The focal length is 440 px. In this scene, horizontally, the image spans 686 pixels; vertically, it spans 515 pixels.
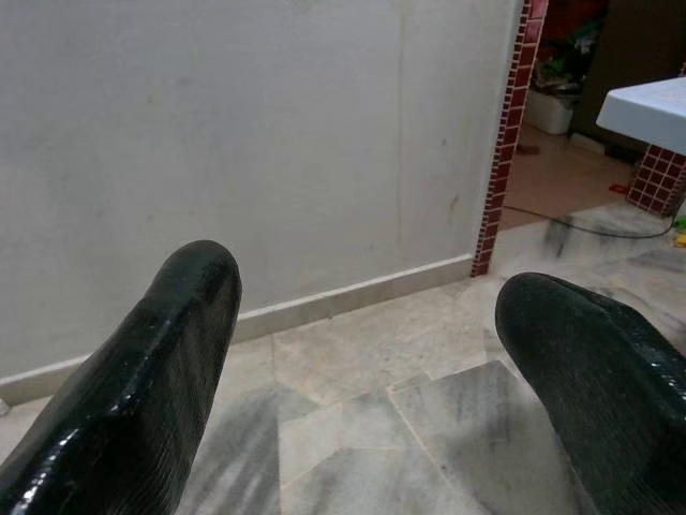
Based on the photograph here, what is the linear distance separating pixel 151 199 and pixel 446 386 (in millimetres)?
815

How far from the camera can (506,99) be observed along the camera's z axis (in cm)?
112.8

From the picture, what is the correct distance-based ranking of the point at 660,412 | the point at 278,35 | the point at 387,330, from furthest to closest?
the point at 387,330 → the point at 278,35 → the point at 660,412

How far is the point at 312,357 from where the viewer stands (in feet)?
3.772

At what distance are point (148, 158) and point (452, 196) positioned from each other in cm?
79.4

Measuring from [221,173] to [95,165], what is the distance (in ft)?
0.803

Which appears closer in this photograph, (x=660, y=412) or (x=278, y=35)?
(x=660, y=412)

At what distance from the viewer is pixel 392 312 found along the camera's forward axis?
4.217ft

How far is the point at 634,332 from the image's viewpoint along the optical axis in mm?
70

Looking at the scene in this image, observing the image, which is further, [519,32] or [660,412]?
[519,32]

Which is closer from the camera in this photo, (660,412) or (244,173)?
(660,412)

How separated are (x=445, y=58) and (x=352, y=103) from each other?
9.90 inches

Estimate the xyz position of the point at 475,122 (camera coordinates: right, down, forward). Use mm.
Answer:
(339, -347, 1153)

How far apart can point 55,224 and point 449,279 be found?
105.7 cm

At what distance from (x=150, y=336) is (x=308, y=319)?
3.930 ft

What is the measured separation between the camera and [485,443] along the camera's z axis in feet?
3.161

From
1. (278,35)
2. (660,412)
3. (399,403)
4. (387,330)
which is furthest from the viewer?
(387,330)

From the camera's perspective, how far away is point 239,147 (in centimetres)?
95.6

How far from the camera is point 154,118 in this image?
2.872ft

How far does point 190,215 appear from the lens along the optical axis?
989mm

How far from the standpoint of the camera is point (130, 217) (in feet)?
3.095

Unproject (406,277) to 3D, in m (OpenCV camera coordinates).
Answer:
(0.180, 0.069, 1.314)

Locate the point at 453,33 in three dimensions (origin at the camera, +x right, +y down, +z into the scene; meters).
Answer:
(0.248, -0.509, 1.008)
